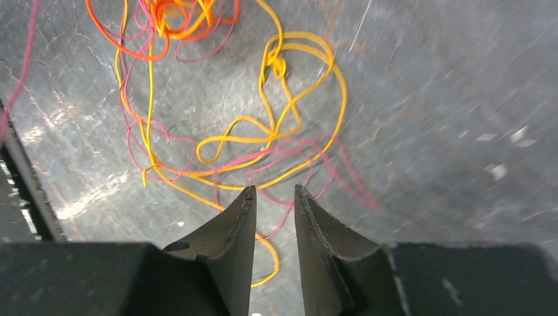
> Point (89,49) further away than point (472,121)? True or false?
True
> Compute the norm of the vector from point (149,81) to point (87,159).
9.6 cm
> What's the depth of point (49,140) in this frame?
26.8 cm
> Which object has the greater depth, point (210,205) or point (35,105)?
Point (35,105)
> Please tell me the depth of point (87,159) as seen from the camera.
25.8 cm
